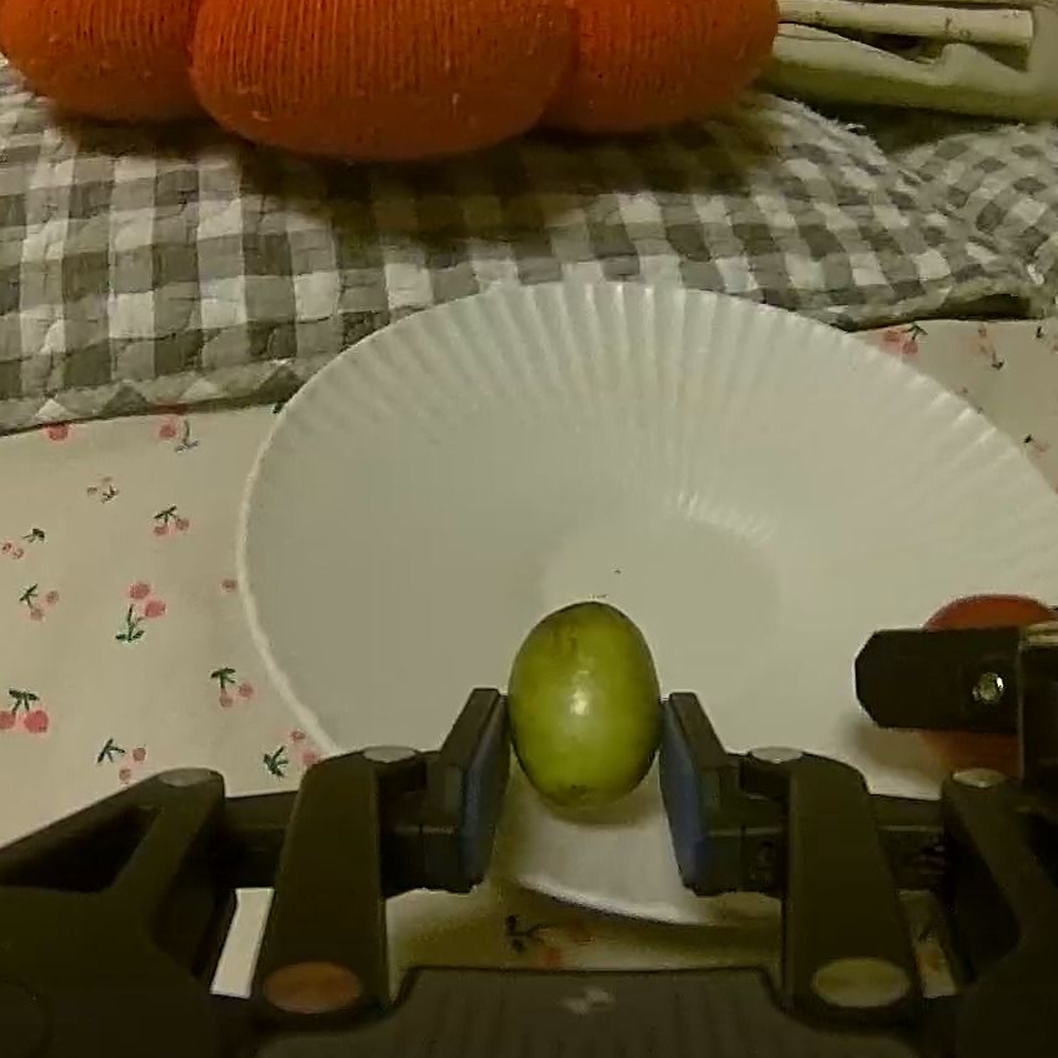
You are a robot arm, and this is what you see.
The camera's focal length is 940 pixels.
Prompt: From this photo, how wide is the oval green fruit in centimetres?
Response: 2.4

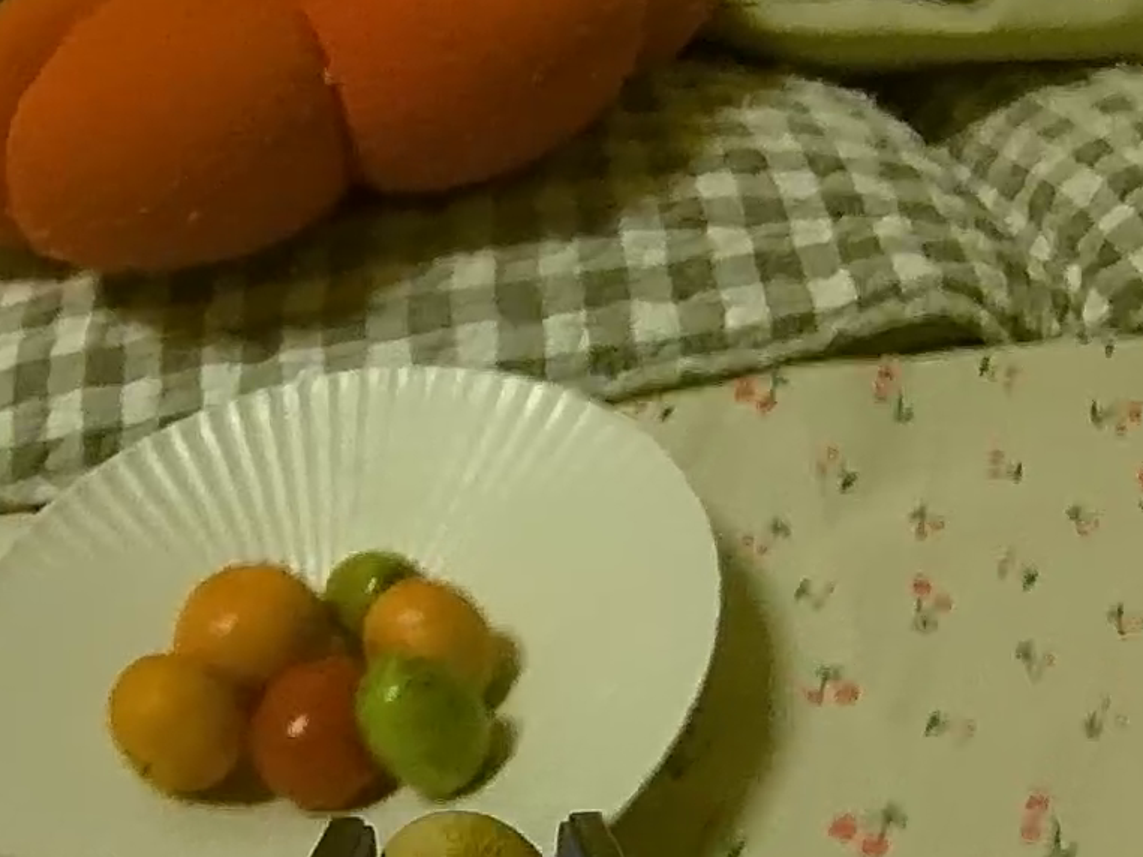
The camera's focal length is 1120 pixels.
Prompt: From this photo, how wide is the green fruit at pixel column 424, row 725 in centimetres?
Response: 3.3

